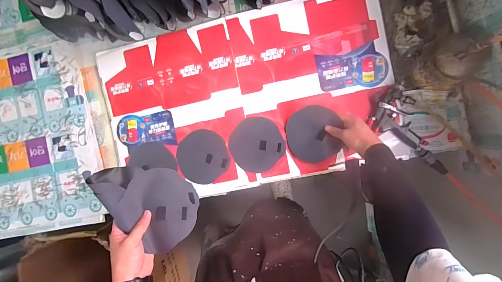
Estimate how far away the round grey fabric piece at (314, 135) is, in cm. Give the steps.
Edges: (314, 105), (314, 163)
Physical size ≈ 15.1 cm
Size in pixels = 163 - 105 = 58 px
Focal length ≈ 260 px
Distance = focal length × physical size / size in pixels = 260 × 15.1 / 58 = 67.7 cm
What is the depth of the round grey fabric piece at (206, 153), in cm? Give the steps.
Edges: (203, 129), (203, 184)
Physical size ≈ 15.5 cm
Size in pixels = 184 - 129 = 55 px
Distance = focal length × physical size / size in pixels = 260 × 15.5 / 55 = 73.3 cm
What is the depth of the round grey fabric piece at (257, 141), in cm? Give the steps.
Edges: (228, 144), (285, 144)
Physical size ≈ 15.6 cm
Size in pixels = 285 - 228 = 57 px
Distance = focal length × physical size / size in pixels = 260 × 15.6 / 57 = 71.2 cm
